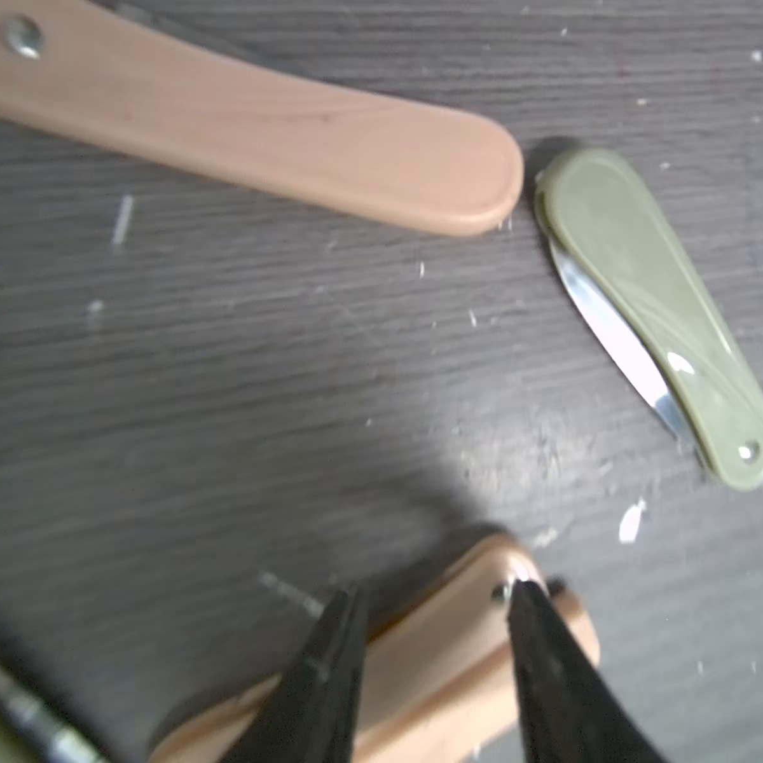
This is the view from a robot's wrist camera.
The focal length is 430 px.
the peach knife at (x=425, y=667) observed depth:
4in.
